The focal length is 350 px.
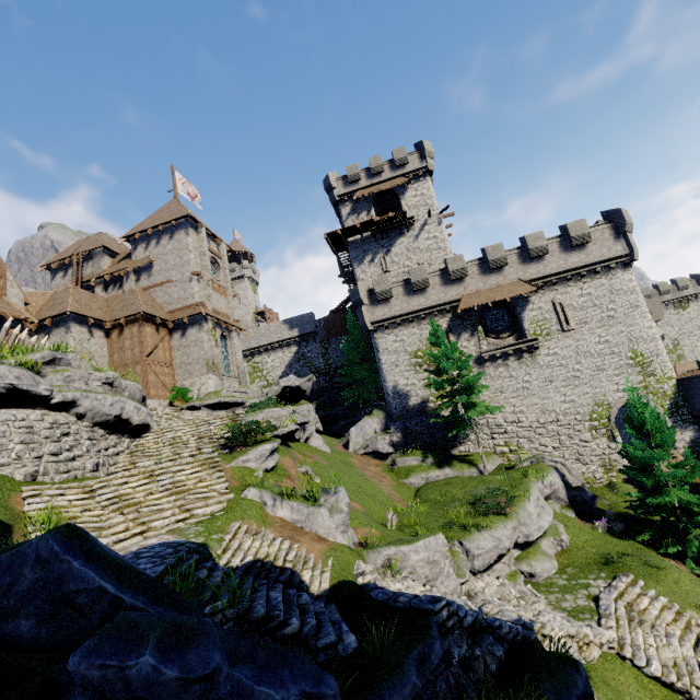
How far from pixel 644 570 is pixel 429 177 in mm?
34744

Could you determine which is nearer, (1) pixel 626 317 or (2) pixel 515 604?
(2) pixel 515 604

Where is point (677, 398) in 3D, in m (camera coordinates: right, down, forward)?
(22.10, 3.28, 23.61)

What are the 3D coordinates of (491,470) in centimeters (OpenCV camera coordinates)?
(916, 781, 2262)

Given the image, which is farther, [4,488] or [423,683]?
[4,488]

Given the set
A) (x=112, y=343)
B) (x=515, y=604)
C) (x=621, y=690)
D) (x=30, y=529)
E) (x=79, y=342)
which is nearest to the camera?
(x=30, y=529)

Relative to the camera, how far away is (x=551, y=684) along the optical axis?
24.5ft

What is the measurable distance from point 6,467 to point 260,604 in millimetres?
10017

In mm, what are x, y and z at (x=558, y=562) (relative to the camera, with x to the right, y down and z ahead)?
(9074, 9264, 15242)

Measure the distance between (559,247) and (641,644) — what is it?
2406 centimetres

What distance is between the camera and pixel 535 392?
25516mm

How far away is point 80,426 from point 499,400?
81.6 feet

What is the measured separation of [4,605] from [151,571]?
2051 millimetres

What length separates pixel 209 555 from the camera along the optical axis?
335 inches

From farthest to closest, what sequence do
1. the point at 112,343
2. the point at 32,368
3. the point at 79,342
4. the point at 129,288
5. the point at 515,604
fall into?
the point at 129,288 > the point at 112,343 > the point at 79,342 > the point at 32,368 > the point at 515,604

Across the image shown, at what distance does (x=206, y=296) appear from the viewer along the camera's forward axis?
3020 cm

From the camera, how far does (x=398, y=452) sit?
24.8m

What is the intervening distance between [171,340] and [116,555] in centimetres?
2655

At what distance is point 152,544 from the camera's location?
28.6 feet

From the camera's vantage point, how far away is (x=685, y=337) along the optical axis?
5197cm

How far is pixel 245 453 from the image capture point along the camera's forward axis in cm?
1448

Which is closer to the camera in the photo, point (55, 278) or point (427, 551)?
point (427, 551)

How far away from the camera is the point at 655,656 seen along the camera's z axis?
10.2m
